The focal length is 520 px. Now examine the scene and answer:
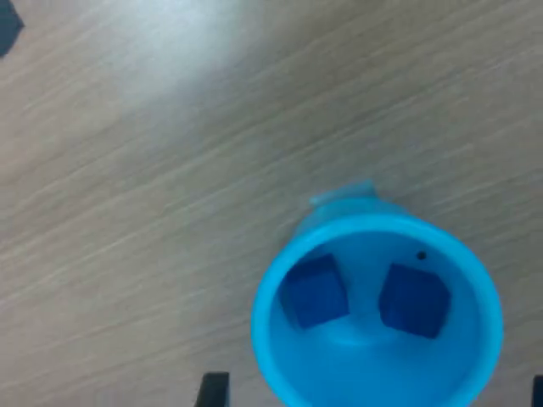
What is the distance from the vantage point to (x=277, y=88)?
26.2cm

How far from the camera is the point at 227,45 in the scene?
258mm

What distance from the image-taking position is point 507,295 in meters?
0.279

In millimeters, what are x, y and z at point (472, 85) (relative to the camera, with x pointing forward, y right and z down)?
(254, 98, -58)

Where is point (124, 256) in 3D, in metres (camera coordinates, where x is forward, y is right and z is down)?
(0.292, -0.082, 0.029)

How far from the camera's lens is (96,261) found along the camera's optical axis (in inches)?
11.58

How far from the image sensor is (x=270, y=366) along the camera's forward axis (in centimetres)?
22.1

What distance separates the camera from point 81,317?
0.997 feet

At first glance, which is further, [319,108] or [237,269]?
[237,269]

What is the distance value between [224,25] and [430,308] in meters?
0.171

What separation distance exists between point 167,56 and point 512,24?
16.6 cm

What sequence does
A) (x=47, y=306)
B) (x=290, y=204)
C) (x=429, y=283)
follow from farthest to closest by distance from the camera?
(x=47, y=306), (x=290, y=204), (x=429, y=283)

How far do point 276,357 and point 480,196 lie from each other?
5.25 inches

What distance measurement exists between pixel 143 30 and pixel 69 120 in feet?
0.203

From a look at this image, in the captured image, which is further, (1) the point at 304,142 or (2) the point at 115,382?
(2) the point at 115,382

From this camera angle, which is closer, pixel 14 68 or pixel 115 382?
pixel 14 68

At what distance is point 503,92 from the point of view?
0.253 m

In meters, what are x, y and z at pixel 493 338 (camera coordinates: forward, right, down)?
(0.207, 0.088, 0.053)

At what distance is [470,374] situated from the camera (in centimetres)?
21.7

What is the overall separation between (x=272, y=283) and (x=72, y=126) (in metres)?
0.144

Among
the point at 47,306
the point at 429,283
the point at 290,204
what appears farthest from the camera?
the point at 47,306

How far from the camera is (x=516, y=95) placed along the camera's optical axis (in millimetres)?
253

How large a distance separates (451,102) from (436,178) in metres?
0.039
